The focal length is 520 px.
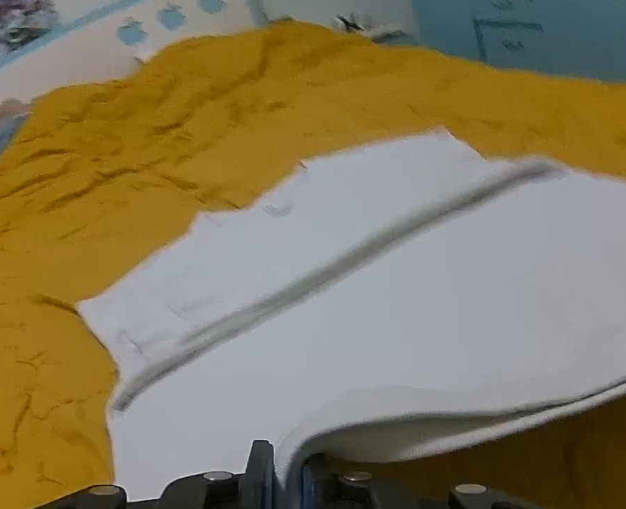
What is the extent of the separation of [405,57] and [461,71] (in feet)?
0.869

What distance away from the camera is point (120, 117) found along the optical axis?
1.452 metres

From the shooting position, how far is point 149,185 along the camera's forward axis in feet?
3.107

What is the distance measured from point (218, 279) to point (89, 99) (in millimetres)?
1248

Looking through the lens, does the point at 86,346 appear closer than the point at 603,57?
Yes

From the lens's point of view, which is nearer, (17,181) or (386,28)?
(17,181)

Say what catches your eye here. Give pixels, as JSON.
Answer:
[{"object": "white garment", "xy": [430, 297]}]

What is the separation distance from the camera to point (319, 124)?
89.8 centimetres

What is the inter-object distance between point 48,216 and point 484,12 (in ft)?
5.912

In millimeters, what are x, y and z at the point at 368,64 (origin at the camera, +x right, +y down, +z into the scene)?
(140, -477, 1248)

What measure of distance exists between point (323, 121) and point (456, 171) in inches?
15.45

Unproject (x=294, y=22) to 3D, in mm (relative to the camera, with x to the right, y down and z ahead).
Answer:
(-63, -909, 1898)

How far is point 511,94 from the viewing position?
79.9 centimetres

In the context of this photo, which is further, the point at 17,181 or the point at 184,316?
the point at 17,181

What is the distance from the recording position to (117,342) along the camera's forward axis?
469 mm

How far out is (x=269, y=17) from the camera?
2.049m

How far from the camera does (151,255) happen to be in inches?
26.27

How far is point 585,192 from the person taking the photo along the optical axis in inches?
16.76
